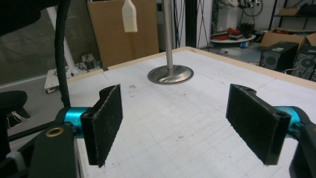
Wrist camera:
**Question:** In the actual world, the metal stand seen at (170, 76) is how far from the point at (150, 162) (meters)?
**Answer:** Roughly 0.30 meters in a straight line.

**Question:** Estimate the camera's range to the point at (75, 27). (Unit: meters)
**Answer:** 2.26 meters, roughly.

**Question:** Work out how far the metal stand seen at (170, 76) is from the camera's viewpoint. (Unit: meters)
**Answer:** It's about 0.50 meters away.

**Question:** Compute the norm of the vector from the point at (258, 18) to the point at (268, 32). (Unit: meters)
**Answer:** It comes to 0.96 meters.

